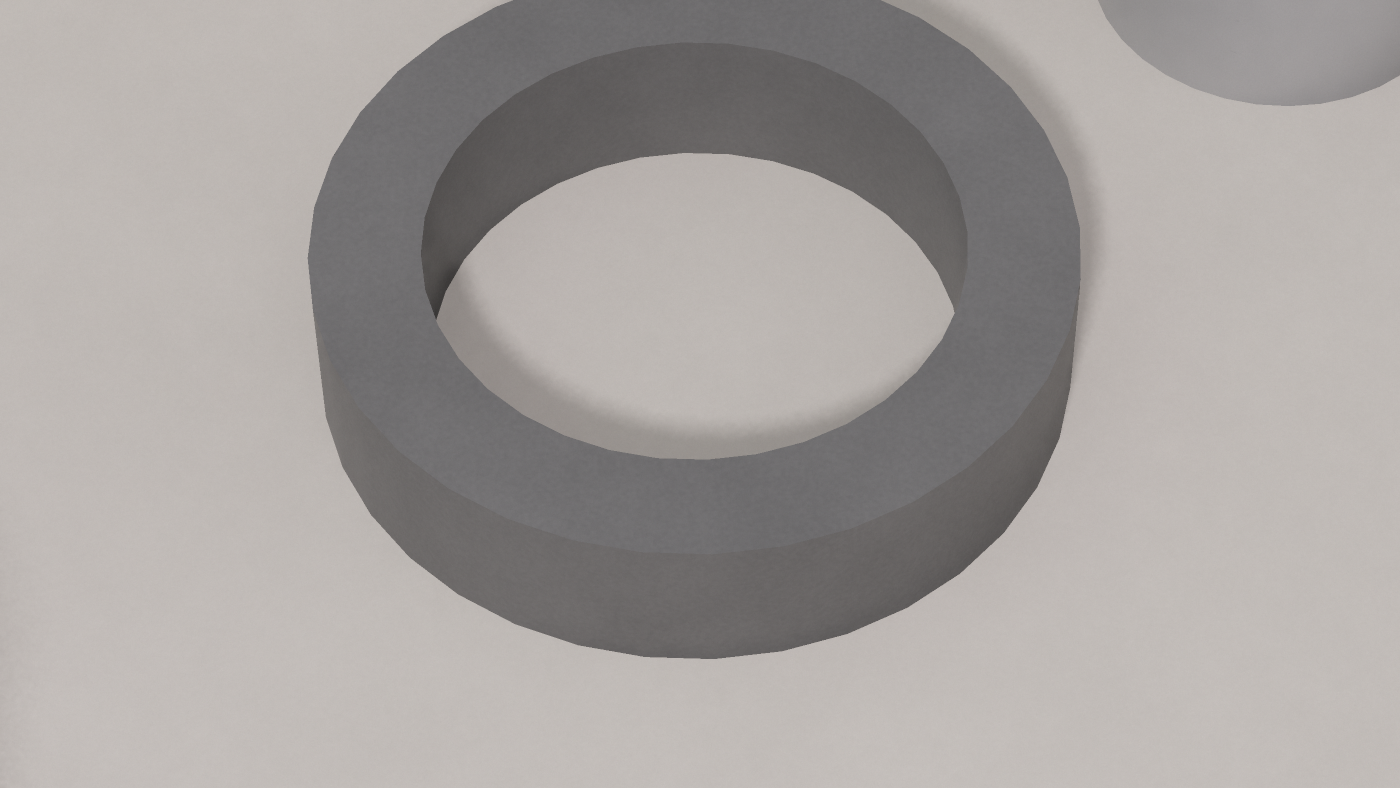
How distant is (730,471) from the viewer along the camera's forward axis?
1.895 ft

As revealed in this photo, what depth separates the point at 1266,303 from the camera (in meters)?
0.626

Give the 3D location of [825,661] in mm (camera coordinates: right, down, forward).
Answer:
(17, 36, 588)

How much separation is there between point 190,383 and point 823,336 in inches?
3.57

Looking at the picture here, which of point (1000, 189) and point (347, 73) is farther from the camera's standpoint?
point (347, 73)

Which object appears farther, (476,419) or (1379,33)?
(1379,33)

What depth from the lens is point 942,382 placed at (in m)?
0.587

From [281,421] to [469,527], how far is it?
0.152ft

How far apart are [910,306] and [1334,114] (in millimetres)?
74

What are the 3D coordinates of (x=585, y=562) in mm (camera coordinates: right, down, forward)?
(-15, 22, 574)

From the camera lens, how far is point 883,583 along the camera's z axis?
586mm

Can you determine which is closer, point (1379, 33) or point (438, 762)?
point (438, 762)

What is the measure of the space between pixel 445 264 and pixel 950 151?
7.5 cm

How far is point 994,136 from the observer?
2.016ft

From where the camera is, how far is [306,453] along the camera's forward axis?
2.003 feet

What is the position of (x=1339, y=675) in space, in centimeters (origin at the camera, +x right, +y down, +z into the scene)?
(8.6, 3.8, 58.6)

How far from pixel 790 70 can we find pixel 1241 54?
0.068 meters

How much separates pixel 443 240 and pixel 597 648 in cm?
6.9

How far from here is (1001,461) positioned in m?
0.586

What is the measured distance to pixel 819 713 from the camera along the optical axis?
1.911 ft

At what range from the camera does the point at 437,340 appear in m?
0.592
